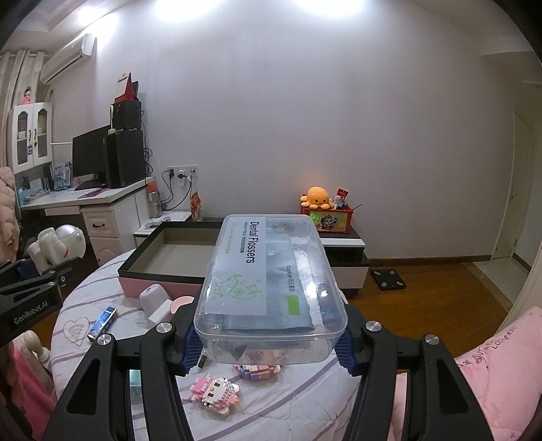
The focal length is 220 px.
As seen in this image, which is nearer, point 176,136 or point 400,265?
point 176,136

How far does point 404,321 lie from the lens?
1084 mm

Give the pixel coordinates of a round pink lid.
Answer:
(182,303)

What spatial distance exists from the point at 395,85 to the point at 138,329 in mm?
1885

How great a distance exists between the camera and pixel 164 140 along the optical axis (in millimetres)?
1356

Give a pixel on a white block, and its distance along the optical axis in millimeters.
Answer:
(154,300), 283 millimeters

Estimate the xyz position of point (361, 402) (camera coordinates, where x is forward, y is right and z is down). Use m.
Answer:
(0.038, 0.025, 0.048)

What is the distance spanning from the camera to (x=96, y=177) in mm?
1359

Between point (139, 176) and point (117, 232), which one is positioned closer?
point (117, 232)

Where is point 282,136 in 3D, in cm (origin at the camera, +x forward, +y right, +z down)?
(136.6, 7.8, -55.9)

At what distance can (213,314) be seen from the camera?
0.075 metres

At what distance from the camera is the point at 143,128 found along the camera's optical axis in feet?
4.275

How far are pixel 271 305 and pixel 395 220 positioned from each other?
5.944 ft

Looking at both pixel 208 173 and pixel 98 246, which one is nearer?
pixel 98 246

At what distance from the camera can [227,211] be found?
1.546m

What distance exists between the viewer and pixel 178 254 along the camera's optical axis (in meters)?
0.475

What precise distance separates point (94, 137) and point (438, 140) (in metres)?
2.735

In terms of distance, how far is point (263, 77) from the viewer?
1.212m

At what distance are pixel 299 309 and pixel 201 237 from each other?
496 mm
